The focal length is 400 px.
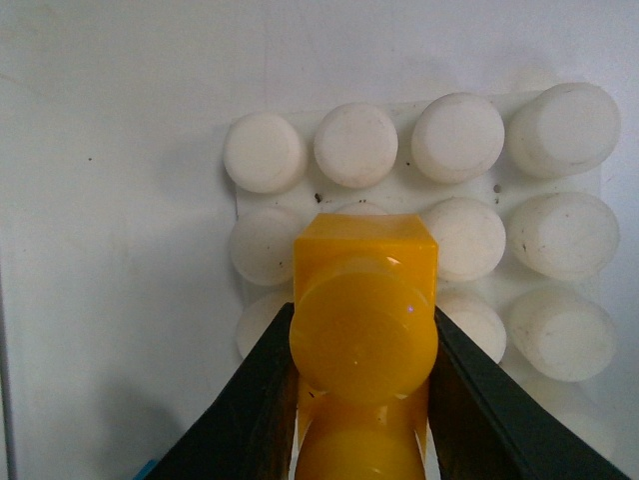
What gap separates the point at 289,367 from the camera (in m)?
0.075

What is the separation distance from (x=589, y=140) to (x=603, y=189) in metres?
0.035

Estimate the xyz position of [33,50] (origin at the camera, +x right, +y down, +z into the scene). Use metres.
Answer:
(-0.123, -0.084, 0.171)

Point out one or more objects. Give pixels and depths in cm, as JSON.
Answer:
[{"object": "block", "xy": [363, 320], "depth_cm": 7.0}]

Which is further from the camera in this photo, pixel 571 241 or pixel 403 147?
pixel 403 147

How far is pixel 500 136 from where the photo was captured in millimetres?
115

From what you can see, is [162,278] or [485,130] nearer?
[485,130]

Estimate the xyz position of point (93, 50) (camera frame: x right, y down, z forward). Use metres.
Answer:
(-0.094, -0.082, 0.165)

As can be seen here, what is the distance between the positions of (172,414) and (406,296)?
150 millimetres

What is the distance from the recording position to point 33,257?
0.184 meters

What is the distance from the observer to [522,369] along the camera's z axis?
133mm

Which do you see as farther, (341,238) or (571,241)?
(571,241)

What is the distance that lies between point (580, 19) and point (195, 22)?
13.9cm

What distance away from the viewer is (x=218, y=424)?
0.203 feet

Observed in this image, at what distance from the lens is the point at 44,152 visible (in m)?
0.177

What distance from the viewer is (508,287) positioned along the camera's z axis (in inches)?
5.23

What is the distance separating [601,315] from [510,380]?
0.066m

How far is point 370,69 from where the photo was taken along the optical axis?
0.145 m
